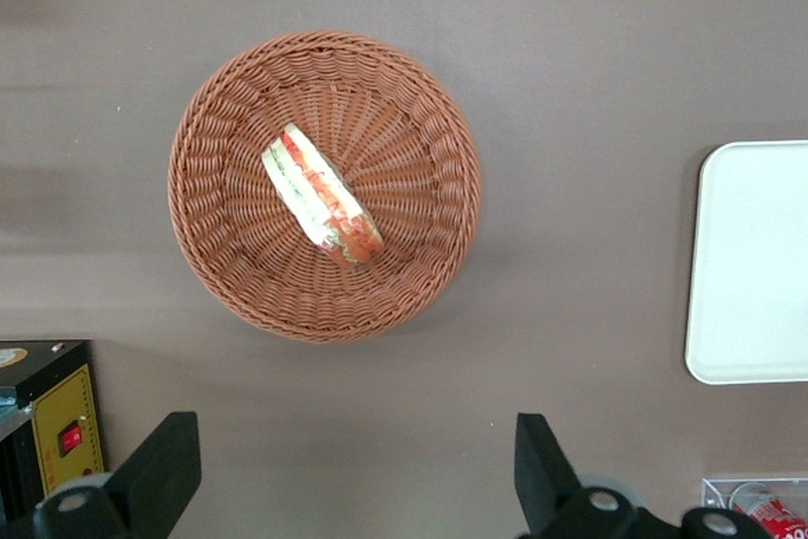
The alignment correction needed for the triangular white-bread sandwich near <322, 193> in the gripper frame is 5.4 cm left and 5.0 cm up.
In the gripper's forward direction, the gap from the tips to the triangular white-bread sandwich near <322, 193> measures 30.8 cm.
